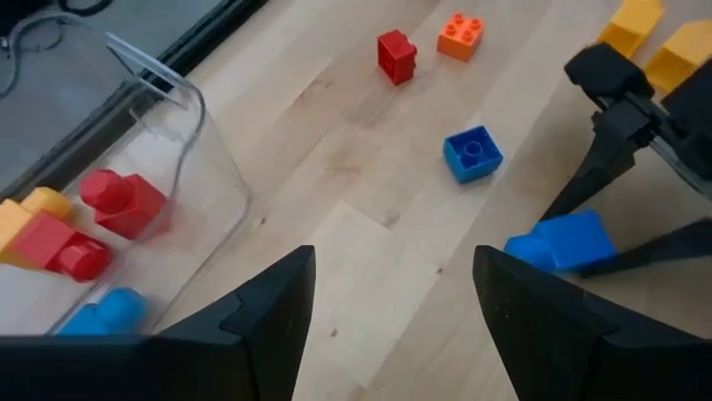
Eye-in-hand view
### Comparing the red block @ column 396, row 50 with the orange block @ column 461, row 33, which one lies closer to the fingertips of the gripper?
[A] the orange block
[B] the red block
B

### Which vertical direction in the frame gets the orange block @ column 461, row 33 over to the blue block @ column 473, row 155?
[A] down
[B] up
A

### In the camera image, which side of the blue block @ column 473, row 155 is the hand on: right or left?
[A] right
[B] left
B

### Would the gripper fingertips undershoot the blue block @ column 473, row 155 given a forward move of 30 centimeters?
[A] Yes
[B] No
B

